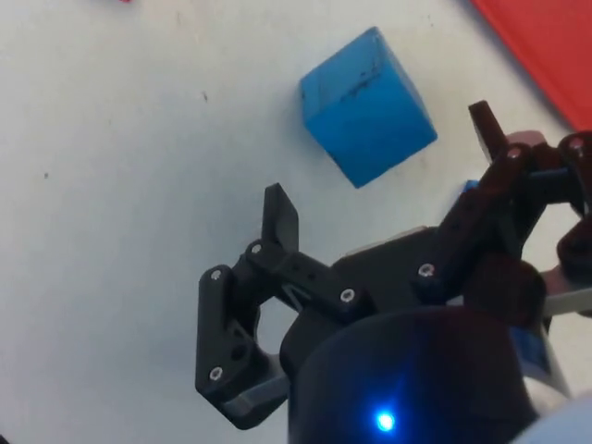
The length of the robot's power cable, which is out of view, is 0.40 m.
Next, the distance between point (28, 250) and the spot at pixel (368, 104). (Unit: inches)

10

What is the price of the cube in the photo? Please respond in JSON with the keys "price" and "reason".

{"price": null, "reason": "The price cannot be determined from the photo."}

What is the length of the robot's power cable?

The robot's power cable is stated to be 0.40 m long.

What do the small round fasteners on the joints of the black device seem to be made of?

Metal, by appearance.

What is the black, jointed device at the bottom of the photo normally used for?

It is normally used for grasping and holding objects.

